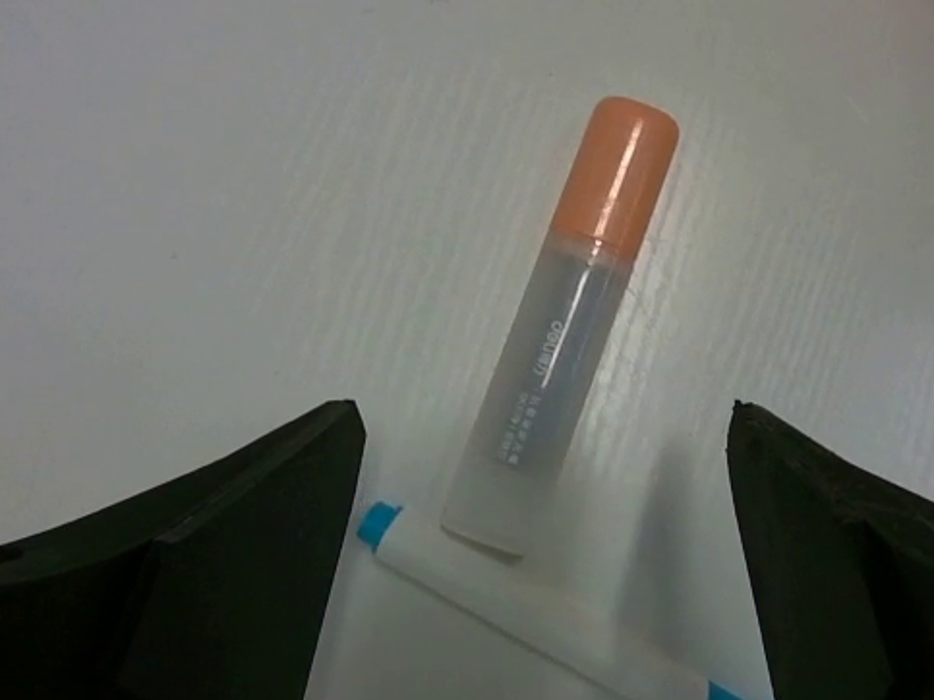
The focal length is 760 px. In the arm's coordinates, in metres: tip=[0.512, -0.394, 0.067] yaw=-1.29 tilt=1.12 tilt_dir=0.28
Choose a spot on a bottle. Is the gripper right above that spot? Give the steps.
Bottle: pixel (511, 463)
Spot straight below the gripper: (542, 446)
Error right in the image ~ -0.007 m
Error up in the image ~ -0.004 m
Image right, in the arm's axes = (cos(yaw), sin(yaw)) = (cos(-1.29), sin(-1.29)) = (0.277, -0.961)
Image up, in the arm's axes = (-sin(yaw), cos(yaw)) = (0.961, 0.277)
Move = error right * image right + error up * image up = -0.007 * (0.277, -0.961) + (-0.004) * (0.961, 0.277) = (-0.006, 0.006) m
Goal = tip + move = (0.512, -0.394) + (-0.006, 0.006) = (0.506, -0.388) m
Length of the move = sqrt((-0.006)**2 + 0.006**2) = 0.008 m
Lined up (within 0.02 m)? 0.008 < 0.02, so yes
